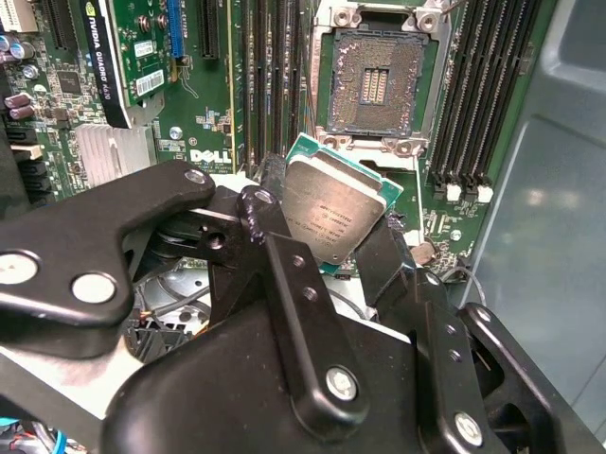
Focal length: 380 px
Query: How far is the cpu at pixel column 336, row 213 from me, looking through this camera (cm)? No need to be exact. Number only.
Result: 15
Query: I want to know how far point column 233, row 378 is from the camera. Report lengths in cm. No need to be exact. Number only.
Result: 6
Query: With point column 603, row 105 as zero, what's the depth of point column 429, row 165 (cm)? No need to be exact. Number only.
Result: 8
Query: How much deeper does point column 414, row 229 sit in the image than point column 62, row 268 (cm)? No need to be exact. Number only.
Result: 20
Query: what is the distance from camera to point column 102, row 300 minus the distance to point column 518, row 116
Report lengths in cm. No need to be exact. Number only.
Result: -16
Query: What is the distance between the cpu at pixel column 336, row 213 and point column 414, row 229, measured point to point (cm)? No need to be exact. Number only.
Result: 14
